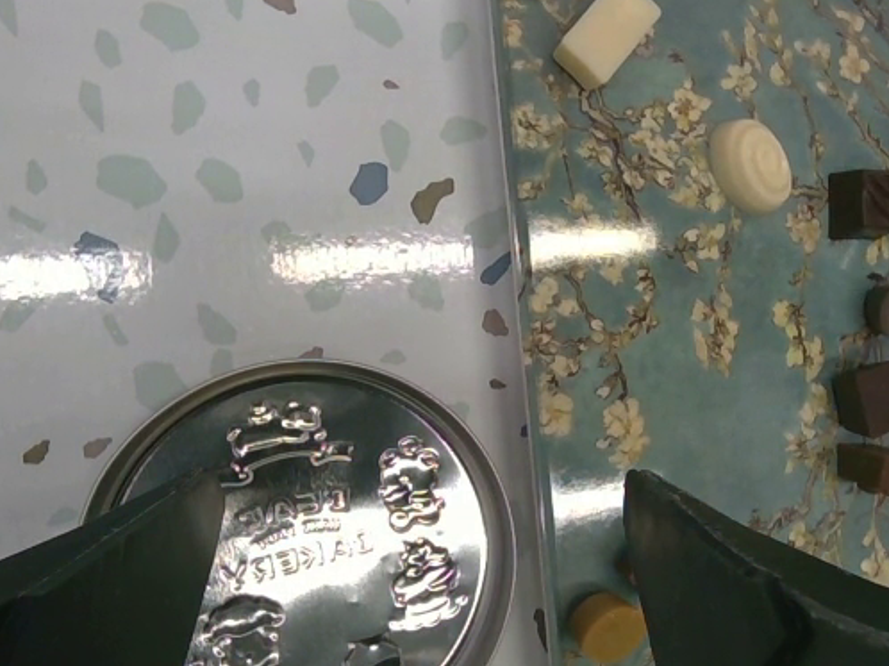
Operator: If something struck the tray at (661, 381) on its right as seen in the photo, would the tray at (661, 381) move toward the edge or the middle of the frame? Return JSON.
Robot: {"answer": "the middle"}
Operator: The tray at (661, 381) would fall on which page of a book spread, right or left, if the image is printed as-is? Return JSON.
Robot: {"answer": "right"}
